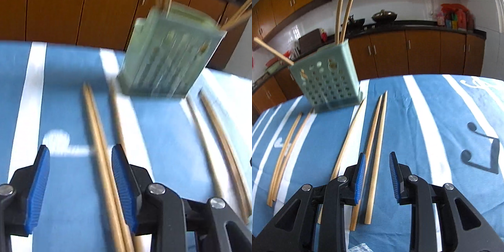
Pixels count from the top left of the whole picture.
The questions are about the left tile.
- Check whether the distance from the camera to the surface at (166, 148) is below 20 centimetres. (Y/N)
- N
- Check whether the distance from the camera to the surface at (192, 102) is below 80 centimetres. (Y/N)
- Y
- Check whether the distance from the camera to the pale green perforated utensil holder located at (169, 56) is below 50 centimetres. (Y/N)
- Y
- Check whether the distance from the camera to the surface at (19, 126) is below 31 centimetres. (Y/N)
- Y
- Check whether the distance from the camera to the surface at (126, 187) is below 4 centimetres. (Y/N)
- N
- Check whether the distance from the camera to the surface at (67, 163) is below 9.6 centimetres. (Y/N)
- N
